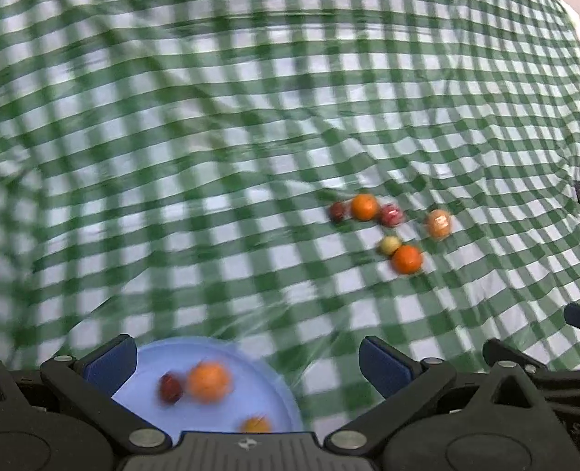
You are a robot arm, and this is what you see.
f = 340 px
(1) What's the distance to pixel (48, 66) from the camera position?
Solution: Somewhere near 0.373 m.
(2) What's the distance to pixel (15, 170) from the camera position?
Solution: Somewhere near 0.361 m.
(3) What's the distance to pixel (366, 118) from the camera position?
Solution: Somewhere near 0.575 m.
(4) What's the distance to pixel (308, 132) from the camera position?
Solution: Somewhere near 0.533 m.
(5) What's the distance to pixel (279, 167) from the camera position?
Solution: Somewhere near 0.515 m.
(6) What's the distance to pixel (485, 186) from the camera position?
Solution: Somewhere near 0.524 m.
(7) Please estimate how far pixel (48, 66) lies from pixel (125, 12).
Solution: Straight line: 0.142 m.
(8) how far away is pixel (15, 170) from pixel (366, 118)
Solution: My estimate is 0.571 m.
